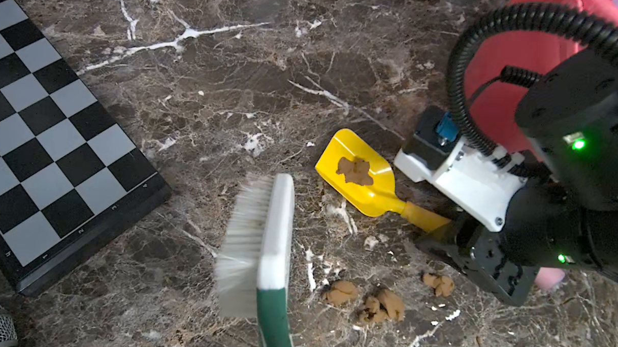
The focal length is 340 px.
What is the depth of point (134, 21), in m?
0.411
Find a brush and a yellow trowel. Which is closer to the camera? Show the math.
Brush: at (254, 253), depth ~ 13.2 cm
Yellow trowel: at (352, 167), depth ~ 35.7 cm
Compare the depths: 13.2 < 35.7
Closer: brush
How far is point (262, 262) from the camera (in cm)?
12.4
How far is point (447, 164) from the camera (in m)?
0.242
